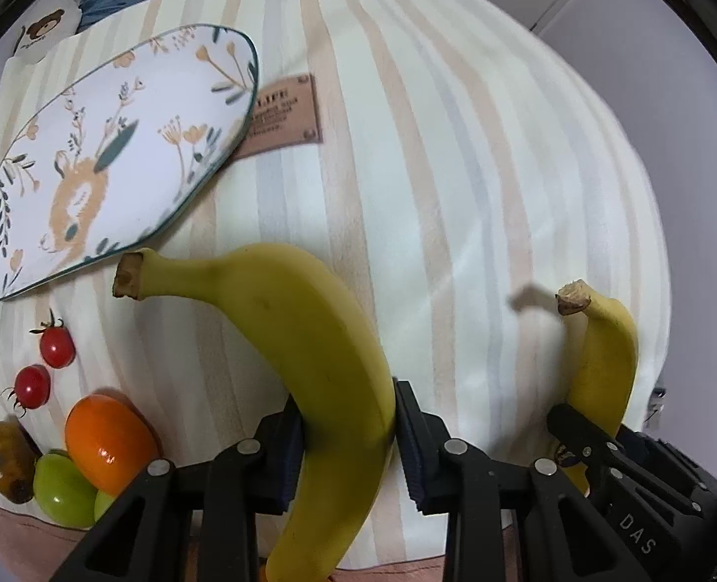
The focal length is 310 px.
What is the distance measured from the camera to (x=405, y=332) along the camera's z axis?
115 mm

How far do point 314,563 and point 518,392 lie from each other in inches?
4.63

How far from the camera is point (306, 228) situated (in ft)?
0.387

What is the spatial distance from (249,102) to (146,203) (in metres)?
0.075

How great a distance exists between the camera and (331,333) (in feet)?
0.274

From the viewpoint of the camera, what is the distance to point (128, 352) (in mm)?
120

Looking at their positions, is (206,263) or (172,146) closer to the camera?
(206,263)

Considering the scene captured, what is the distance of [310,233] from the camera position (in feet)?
0.386

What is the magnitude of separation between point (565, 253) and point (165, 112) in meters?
0.226

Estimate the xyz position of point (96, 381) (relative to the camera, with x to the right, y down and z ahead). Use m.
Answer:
(-0.143, 0.047, 0.116)

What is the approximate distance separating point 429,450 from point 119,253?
0.161 metres

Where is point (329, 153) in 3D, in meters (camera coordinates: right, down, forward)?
(-0.012, -0.059, 0.122)

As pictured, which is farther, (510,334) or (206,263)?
(510,334)

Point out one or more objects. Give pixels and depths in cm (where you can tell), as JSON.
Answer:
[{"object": "oval floral plate", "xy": [114, 161], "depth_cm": 12.6}, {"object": "striped cloth", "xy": [472, 196], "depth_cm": 12.2}, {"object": "brownish fruit", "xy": [5, 462]}, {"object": "yellow banana", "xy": [318, 370], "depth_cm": 8.4}]

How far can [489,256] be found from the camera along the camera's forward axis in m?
0.120

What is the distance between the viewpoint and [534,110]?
12.7cm

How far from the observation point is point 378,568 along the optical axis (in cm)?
13.5
